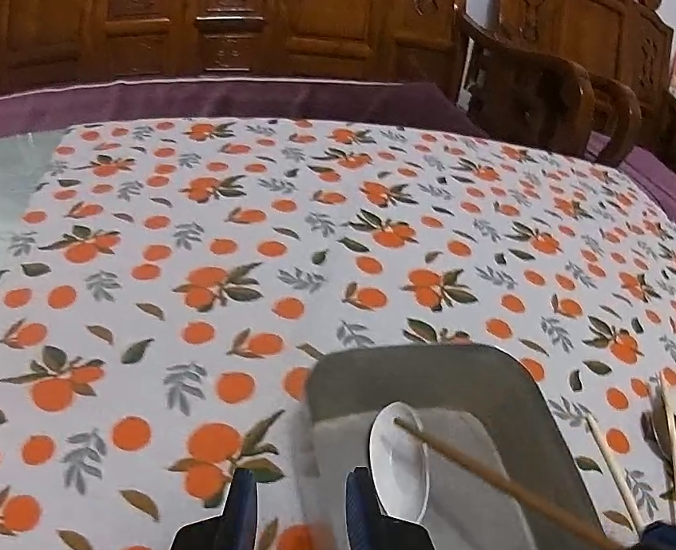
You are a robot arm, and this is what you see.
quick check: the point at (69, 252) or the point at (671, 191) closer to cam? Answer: Pretty sure it's the point at (69, 252).
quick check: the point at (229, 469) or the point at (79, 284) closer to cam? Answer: Pretty sure it's the point at (229, 469).
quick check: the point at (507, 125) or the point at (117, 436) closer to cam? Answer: Pretty sure it's the point at (117, 436).
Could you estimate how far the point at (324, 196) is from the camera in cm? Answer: I'd estimate 45.3 cm.
